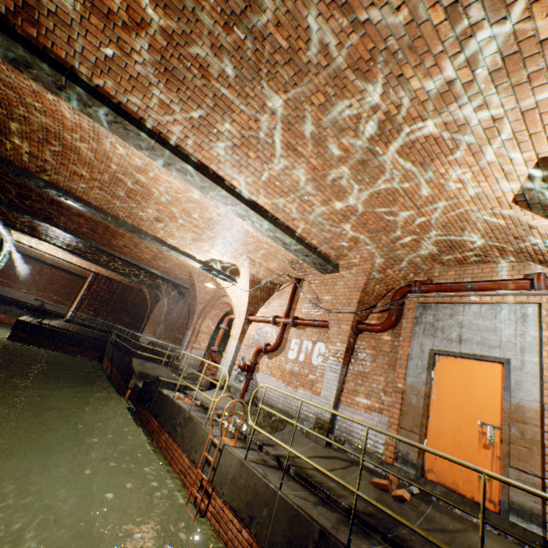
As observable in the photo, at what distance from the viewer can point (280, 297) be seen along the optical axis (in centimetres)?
1013

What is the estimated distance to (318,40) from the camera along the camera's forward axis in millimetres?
2820

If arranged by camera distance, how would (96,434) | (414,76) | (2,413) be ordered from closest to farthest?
1. (414,76)
2. (96,434)
3. (2,413)

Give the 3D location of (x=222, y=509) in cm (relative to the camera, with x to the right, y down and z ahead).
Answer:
(-91, 412, 481)

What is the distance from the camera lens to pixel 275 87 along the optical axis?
343 cm

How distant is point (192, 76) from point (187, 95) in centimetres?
28

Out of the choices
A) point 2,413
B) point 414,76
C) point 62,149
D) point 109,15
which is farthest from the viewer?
point 2,413

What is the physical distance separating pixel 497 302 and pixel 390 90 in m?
4.17

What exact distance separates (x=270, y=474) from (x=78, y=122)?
7141 mm

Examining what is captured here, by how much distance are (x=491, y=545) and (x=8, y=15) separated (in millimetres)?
8983

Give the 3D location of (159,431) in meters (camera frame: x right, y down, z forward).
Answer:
(-3.24, 4.48, 7.77)

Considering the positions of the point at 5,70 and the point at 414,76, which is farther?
the point at 5,70

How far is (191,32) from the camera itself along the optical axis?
310cm

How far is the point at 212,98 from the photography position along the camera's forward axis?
3740 millimetres

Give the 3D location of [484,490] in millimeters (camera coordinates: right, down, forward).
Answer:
(1958, 2014, 2553)

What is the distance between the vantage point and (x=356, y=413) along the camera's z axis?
6090 mm

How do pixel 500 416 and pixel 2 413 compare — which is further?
pixel 2 413

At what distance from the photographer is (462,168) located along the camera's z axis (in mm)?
3604

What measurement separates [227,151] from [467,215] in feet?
13.1

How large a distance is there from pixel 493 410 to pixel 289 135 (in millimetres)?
5349

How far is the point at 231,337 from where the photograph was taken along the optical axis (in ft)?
37.0

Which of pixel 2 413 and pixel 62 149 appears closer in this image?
pixel 62 149

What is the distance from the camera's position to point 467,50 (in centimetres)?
241
